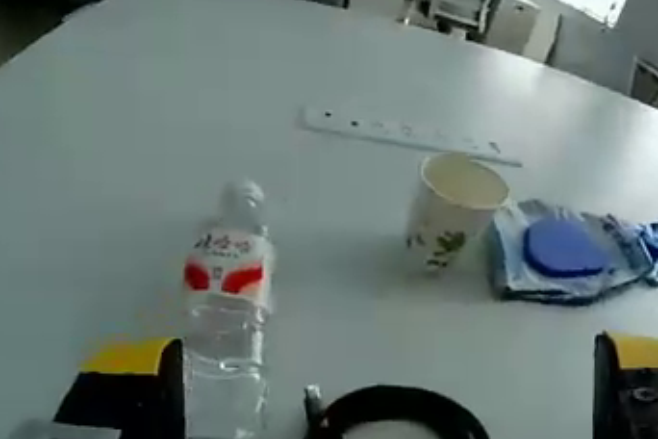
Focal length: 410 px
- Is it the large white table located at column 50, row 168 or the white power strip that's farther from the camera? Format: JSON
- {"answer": "white power strip"}
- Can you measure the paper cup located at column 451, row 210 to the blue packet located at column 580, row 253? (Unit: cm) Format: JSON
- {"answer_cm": 19.5}
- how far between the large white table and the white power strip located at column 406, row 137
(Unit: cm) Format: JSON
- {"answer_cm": 39.3}
